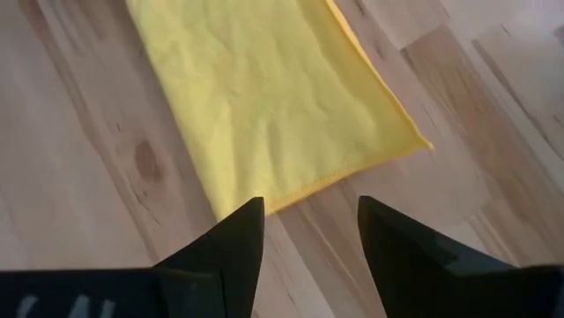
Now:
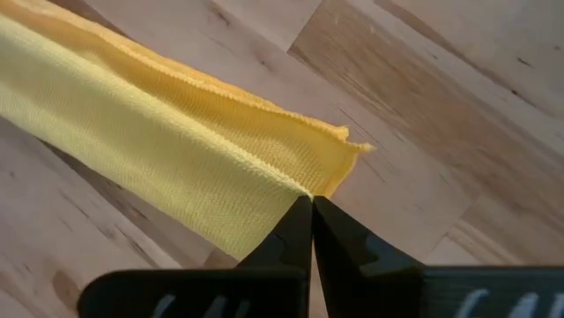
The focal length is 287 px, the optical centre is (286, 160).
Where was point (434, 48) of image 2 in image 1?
[501, 88]
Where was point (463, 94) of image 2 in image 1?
[510, 125]
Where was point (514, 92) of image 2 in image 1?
[544, 137]
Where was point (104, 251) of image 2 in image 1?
[193, 139]
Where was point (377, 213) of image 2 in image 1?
[422, 185]
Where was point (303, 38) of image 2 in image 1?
[413, 46]
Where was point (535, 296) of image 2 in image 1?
on the gripper
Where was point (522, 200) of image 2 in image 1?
[527, 212]
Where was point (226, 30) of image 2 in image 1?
[361, 19]
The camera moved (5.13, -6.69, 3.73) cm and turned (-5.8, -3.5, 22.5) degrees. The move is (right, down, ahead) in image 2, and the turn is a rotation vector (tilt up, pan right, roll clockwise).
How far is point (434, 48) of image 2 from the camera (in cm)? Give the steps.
In image 1: (501, 88)
Lens distortion: small
With the camera's turn undone = (501, 88) rotated by (5.8, 3.5, -22.5) degrees = (485, -36)
Disparity in y = -36 − 48 = -84 px
Pixels from centre = -36 − 160 = -196 px
Depth = (focal length × move down − pixels from centre × move ahead) / disparity = (287 × (-6.69) − (-196) × 3.73) / (-84) = (-1920.03 − (-731.08)) / (-84) = -1188.95 / (-84) = 14.2 cm
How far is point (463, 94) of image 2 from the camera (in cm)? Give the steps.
In image 1: (510, 125)
Lens distortion: small
With the camera's turn undone = (510, 125) rotated by (5.8, 3.5, -22.5) degrees = (508, -1)
Disparity in y = -1 − 94 = -95 px
Pixels from centre = -1 − 160 = -161 px
Depth = (focal length × move down − pixels from centre × move ahead) / disparity = (287 × (-6.69) − (-161) × 3.73) / (-95) = (-1920.03 − (-600.53)) / (-95) = -1319.5 / (-95) = 13.9 cm
